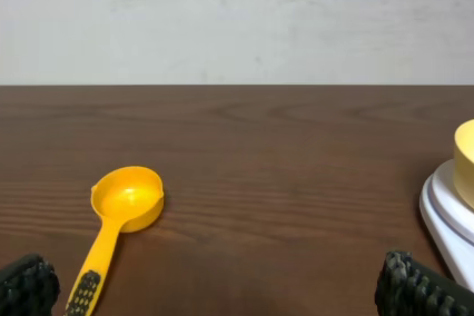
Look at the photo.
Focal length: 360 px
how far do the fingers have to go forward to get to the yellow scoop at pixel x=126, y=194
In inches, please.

approx. 8.8 in

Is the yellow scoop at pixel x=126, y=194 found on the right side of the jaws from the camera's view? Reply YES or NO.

NO

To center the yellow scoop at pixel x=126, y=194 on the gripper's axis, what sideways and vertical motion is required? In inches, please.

left by 3.5 in and down by 4.8 in

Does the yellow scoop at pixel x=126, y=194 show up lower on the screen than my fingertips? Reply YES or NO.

NO

